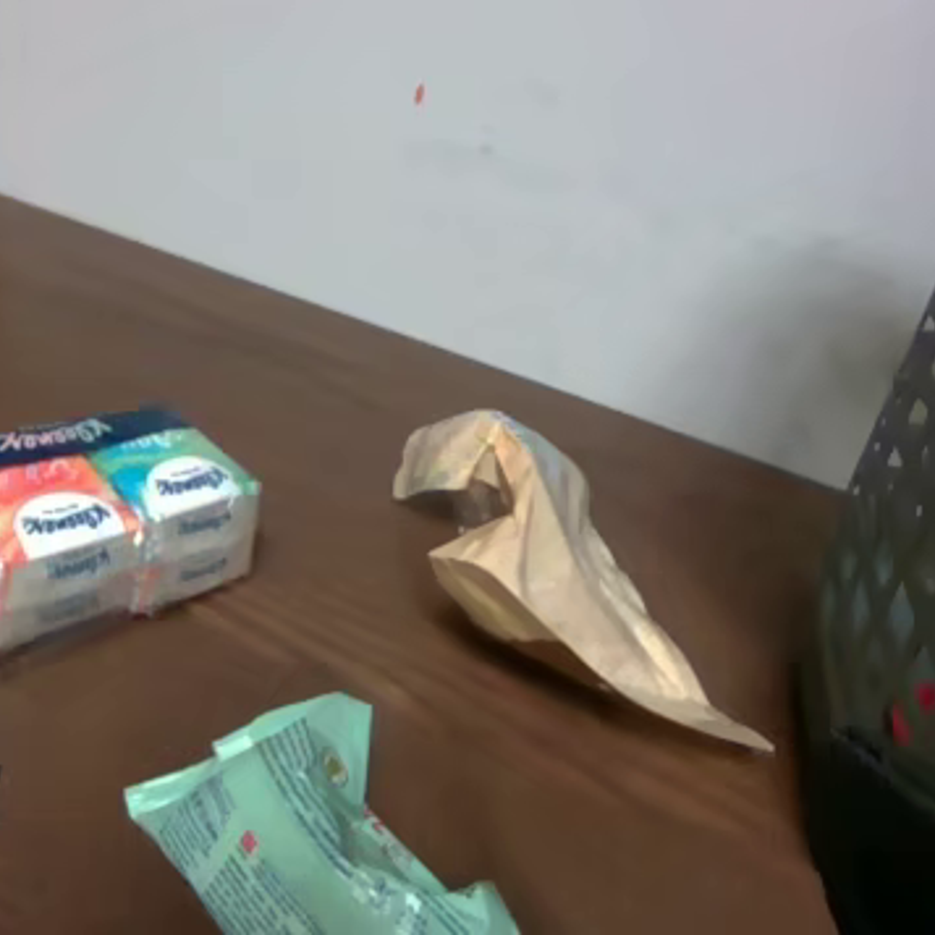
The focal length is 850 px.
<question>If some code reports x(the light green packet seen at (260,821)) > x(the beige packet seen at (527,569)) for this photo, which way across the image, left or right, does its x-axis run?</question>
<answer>left</answer>
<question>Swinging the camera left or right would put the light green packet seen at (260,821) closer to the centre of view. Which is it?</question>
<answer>left</answer>
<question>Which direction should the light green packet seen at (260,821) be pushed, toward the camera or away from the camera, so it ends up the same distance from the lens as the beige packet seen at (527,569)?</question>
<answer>away from the camera</answer>
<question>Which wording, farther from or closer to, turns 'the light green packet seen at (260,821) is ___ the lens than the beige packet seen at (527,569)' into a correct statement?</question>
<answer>closer to</answer>
